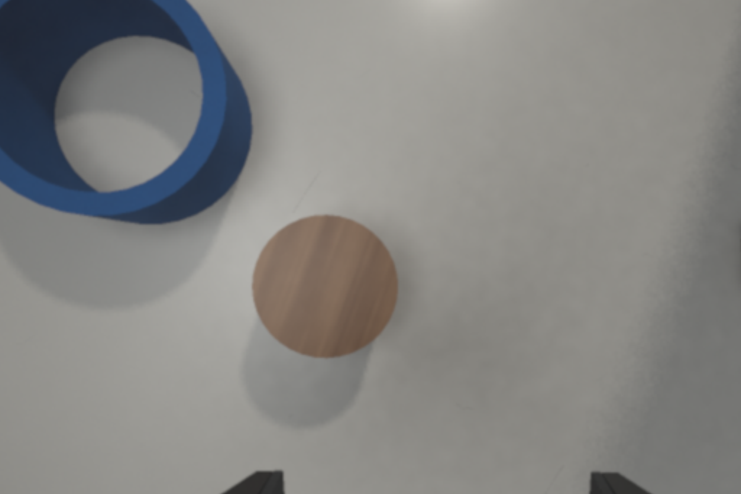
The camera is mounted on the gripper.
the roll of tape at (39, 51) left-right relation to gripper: Left.
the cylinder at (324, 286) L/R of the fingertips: Left.
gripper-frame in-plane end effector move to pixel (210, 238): Left: 4 in / up: 2 in.
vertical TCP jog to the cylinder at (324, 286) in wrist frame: Up: 1 in.
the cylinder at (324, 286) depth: 7 in.
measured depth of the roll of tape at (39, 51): 8 in.
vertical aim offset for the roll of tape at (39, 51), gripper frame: Up: 5 in.
